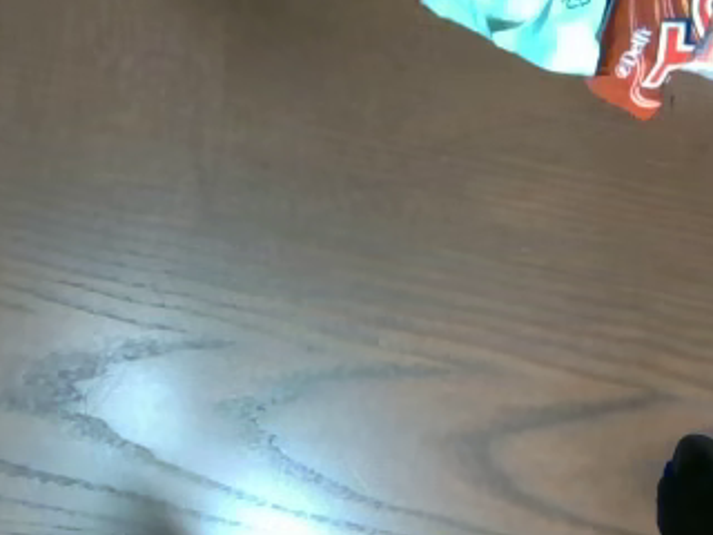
Weighing pixel (687, 355) against pixel (186, 63) for camera distance, the nearer is pixel (186, 63).
Pixel (310, 364) lies at roughly 35.3 cm from the camera.
Measured from the camera, pixel (141, 455) is 34.8 cm away.
Seen from the camera, pixel (239, 310) lies at a depth of 34.4 cm.
Measured in 3D, the distance from pixel (23, 435) to pixel (248, 491) is 11.0 cm.
